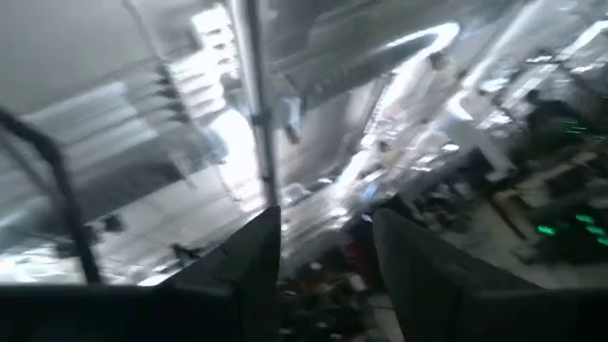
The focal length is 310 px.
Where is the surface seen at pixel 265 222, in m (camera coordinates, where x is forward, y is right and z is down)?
(0.090, -0.011, 0.015)

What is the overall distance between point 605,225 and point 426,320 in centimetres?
376.0

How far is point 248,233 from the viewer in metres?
0.08

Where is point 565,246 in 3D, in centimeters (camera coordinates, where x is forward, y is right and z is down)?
(289.8, 249.4, 71.5)

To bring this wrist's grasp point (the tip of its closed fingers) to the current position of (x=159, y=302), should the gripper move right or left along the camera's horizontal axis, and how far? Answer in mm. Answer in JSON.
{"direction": "left", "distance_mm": 27}

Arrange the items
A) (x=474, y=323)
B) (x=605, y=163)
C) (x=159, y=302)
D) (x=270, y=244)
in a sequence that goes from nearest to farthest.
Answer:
1. (x=159, y=302)
2. (x=474, y=323)
3. (x=270, y=244)
4. (x=605, y=163)

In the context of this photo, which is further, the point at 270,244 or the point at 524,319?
the point at 270,244

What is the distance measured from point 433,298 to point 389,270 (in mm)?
26

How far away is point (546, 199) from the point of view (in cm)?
302.7

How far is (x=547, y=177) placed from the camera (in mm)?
3021

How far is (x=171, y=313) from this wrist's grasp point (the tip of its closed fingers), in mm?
78

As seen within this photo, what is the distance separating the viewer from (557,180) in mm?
2964

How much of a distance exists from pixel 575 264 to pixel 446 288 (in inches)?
150.01

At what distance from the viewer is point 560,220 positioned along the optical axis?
2939 millimetres

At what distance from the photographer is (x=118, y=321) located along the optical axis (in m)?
0.04

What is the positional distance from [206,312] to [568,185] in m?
3.82

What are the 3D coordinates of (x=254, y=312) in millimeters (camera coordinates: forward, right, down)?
(72, -11, 33)

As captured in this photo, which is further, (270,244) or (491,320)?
(270,244)

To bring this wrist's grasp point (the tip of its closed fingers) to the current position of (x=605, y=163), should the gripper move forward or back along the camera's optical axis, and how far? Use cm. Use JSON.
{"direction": "forward", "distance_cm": 260.6}

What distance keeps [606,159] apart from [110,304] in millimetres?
3819

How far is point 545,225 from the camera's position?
3027 millimetres

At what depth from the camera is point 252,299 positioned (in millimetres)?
69

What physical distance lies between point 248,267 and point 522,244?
3.92 metres

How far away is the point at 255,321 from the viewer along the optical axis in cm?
7.3

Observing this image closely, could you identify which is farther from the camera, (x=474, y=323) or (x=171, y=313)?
(x=474, y=323)

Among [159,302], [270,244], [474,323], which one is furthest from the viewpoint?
[270,244]

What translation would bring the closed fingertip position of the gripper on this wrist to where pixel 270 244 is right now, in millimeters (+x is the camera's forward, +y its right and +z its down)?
(-24, -20, 2)
